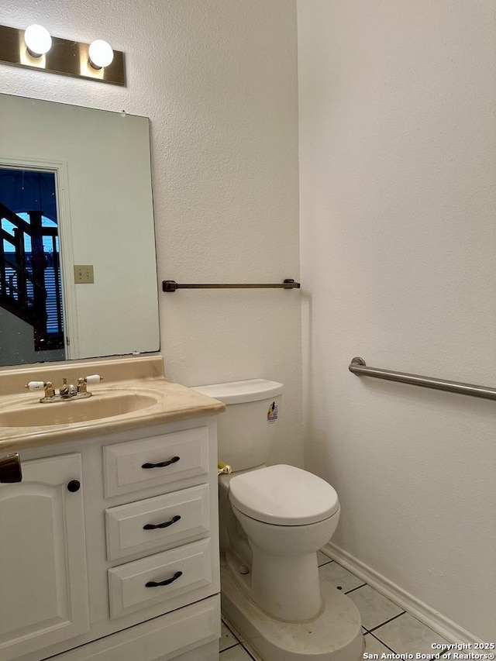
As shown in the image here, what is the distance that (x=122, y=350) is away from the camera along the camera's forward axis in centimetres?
163

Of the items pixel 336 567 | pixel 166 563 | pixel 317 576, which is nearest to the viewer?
pixel 166 563

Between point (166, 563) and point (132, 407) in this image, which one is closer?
point (166, 563)

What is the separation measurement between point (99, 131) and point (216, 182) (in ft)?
1.57

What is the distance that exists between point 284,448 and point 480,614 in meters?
0.95

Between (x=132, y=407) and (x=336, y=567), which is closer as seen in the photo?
(x=132, y=407)

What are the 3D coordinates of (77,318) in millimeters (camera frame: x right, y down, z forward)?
(-597, -44, 1549)

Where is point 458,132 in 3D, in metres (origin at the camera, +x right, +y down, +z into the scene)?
(0.63, -0.59, 1.32)

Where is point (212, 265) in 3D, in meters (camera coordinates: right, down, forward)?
(-0.14, -0.27, 1.81)

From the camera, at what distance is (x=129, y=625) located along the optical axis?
1.18 meters

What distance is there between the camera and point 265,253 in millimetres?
1948

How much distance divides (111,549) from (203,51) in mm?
1790

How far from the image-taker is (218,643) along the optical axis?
1.34 meters

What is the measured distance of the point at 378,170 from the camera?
5.25 feet

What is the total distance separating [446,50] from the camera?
133 cm

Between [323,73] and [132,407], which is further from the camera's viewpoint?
[323,73]

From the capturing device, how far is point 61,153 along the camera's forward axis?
1506mm

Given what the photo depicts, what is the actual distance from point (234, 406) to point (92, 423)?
64 cm

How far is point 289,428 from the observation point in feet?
6.74

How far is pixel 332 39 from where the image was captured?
178cm

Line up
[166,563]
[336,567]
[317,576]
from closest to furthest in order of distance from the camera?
[166,563] → [317,576] → [336,567]

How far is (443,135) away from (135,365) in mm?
1280

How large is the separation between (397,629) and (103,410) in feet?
3.94
